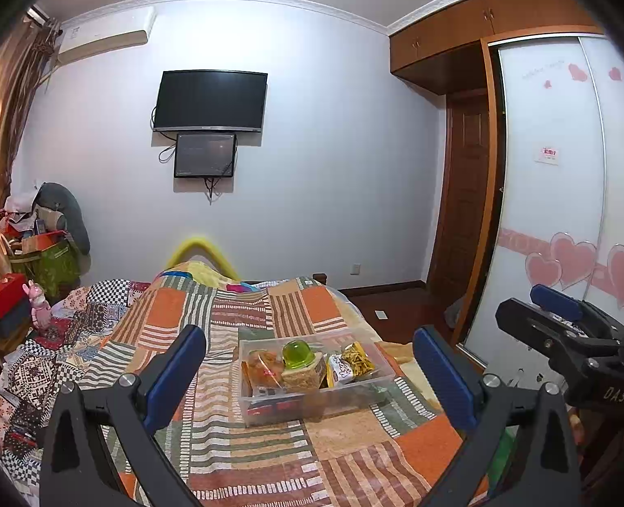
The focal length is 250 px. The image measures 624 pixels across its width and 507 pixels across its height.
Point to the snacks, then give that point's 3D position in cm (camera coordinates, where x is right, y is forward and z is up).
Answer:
(304, 361), at (-1.1, 35.0, -16.1)

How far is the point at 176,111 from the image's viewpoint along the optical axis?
1.188m

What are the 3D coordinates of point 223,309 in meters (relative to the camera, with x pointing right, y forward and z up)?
(-0.274, 0.733, -0.173)

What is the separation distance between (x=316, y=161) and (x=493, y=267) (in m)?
1.319

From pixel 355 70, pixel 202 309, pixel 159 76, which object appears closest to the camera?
pixel 202 309

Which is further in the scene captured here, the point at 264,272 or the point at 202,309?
the point at 264,272

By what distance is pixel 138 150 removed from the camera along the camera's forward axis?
1221 mm

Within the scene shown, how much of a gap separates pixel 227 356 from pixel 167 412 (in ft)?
1.686

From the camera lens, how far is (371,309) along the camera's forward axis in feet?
6.253

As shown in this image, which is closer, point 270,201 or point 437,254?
point 270,201

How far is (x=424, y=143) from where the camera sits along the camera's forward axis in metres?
1.959

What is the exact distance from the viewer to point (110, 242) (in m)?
1.296

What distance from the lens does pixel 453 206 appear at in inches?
76.82

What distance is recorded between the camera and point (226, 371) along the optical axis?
0.448 meters

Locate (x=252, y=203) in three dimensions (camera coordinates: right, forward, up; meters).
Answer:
(-0.390, 1.610, 0.333)

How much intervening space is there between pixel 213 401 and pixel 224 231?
1360mm

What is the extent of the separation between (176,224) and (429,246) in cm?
218.1

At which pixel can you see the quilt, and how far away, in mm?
[237, 449], 274 mm

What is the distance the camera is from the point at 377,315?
1806 mm

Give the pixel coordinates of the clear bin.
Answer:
[318,408]
